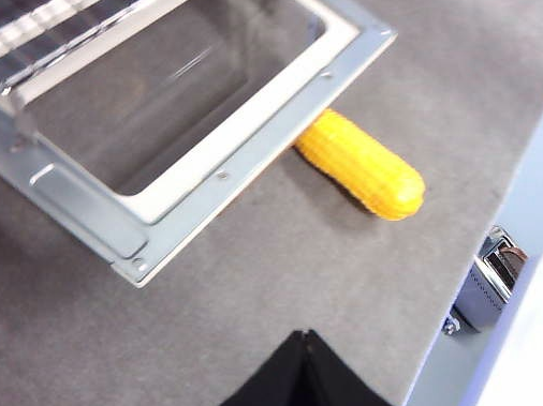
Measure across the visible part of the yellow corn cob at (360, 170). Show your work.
Physical size ~ 4.2 cm
Edges: (347, 187), (381, 145)
Size in pixels = sqrt((381 - 347)**2 + (187 - 145)**2) = 54 px
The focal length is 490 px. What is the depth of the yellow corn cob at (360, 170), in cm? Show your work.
Distance from the camera = focal length * physical size / size in pixels = 490 * 4.2 / 54 = 38.1 cm
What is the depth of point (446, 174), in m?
0.461
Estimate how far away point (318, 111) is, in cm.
33.6
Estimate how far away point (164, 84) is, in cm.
37.0
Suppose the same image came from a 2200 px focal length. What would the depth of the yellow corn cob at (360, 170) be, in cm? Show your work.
Distance from the camera = focal length * physical size / size in pixels = 2200 * 4.2 / 54 = 171.1 cm
